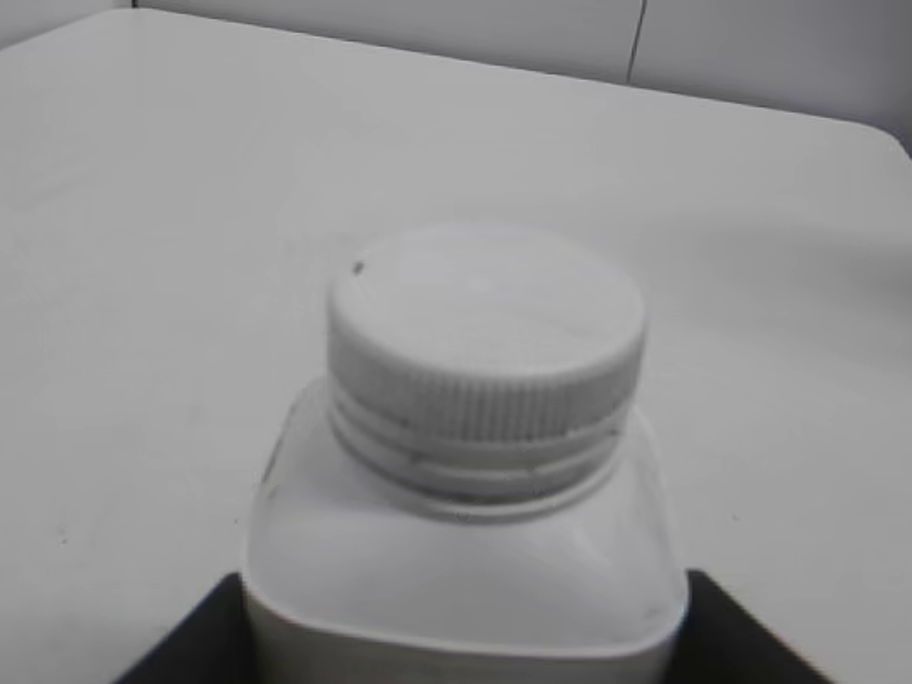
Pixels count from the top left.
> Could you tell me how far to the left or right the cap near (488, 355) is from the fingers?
Right: 0.2 centimetres
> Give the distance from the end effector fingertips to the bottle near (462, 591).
About 2.5 centimetres
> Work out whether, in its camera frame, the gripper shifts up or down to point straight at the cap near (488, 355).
Up
